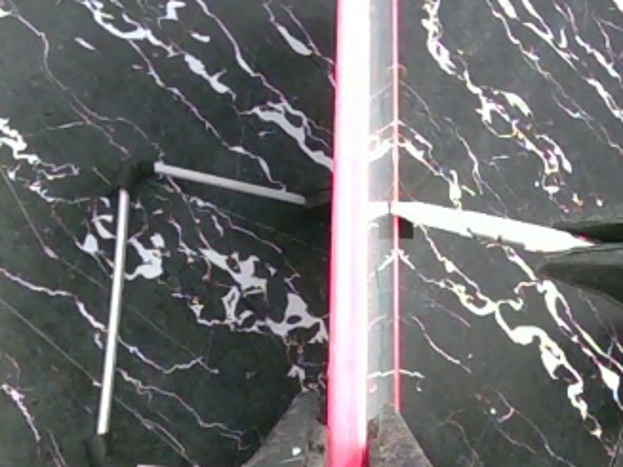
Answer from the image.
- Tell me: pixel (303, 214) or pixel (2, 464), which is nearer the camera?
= pixel (2, 464)
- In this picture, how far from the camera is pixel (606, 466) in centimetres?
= 52.6
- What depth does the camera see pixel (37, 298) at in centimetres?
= 36.3
